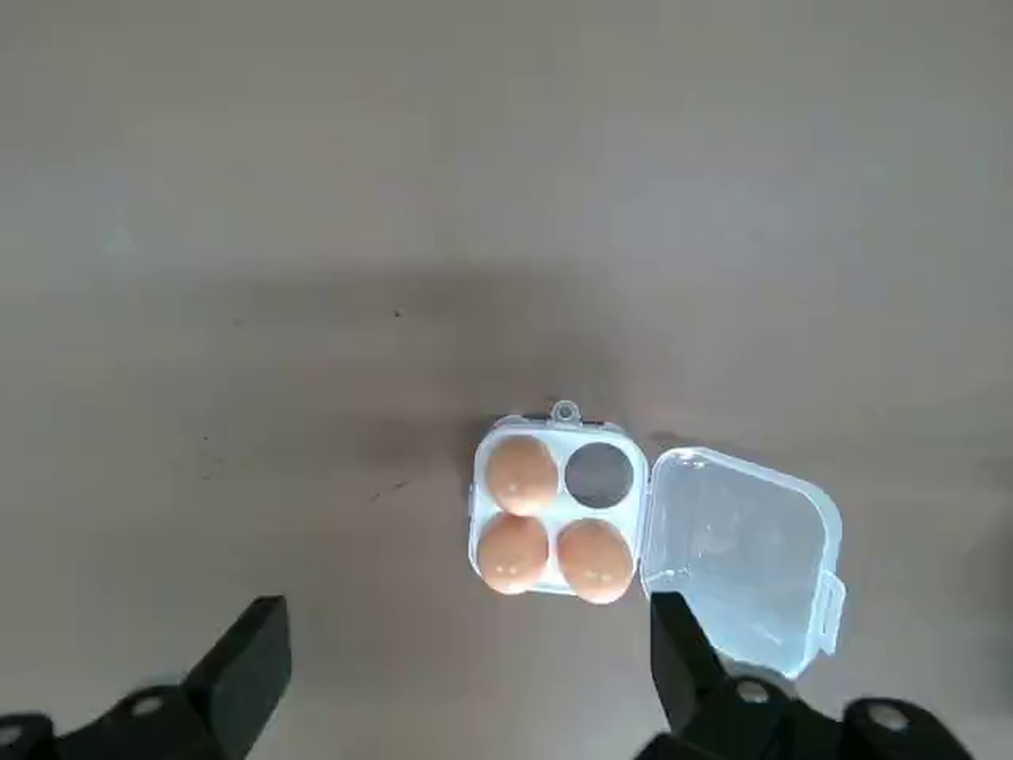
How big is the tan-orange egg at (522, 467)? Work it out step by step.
Real size ≈ 4.5 cm
Edges: (522, 436), (522, 515)
Apparent size = 515 − 436 = 79 px
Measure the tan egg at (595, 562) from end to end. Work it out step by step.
Real size ≈ 4.7 cm
Edges: (585, 520), (605, 602)
Apparent size = √((605 − 585)² + (602 − 520)²) = 84 px
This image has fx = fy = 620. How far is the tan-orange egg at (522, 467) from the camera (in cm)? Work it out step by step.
Depth = focal length × real size ÷ apparent size = 620 × 4.5 ÷ 79 = 35.3 cm
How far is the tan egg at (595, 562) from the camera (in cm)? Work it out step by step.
Depth = focal length × real size ÷ apparent size = 620 × 4.7 ÷ 84 = 34.7 cm
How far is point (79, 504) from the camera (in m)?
0.42
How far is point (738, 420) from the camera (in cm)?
38.1
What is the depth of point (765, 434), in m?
0.38
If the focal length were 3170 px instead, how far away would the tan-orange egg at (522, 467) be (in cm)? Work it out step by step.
Depth = focal length × real size ÷ apparent size = 3170 × 4.5 ÷ 79 = 180.6 cm
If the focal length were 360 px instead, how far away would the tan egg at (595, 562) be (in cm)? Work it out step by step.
Depth = focal length × real size ÷ apparent size = 360 × 4.7 ÷ 84 = 20.1 cm
